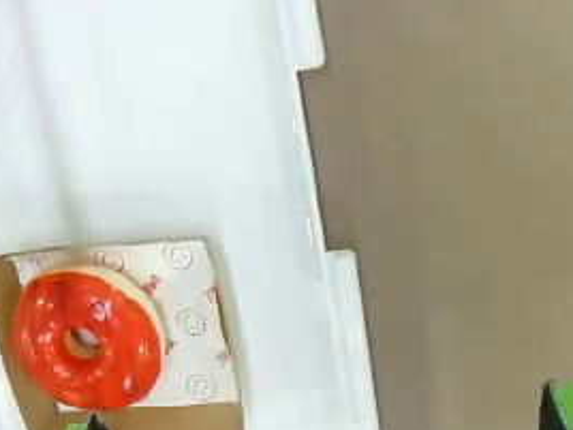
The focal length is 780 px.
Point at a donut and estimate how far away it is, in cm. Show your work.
Location: (75, 306)
Edges: (13, 338), (161, 338)
Apparent size = 161 - 13 = 148 px
True size ~ 8.3 cm
Distance from the camera = focal length * true size / apparent size = 780 * 8.3 / 148 = 43.7 cm
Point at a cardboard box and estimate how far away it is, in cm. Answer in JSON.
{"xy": [212, 424], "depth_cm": 43.6}
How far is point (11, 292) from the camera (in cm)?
41.2
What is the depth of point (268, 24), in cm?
38.3
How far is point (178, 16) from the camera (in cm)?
38.2
